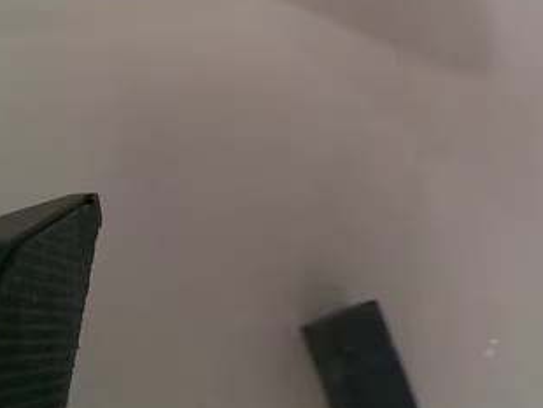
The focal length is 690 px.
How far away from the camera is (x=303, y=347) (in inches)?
5.64

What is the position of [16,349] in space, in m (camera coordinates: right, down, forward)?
(-0.026, 0.015, 0.072)

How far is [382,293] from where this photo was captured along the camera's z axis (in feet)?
0.49

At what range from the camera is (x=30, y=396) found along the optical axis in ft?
0.25

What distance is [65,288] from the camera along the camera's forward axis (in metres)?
0.09

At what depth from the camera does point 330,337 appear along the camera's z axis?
5.60 inches

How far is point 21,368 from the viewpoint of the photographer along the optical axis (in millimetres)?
73

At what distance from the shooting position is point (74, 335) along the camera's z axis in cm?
9.2

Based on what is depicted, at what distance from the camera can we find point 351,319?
14.4 cm

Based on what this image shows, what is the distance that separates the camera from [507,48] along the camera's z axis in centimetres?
18.5
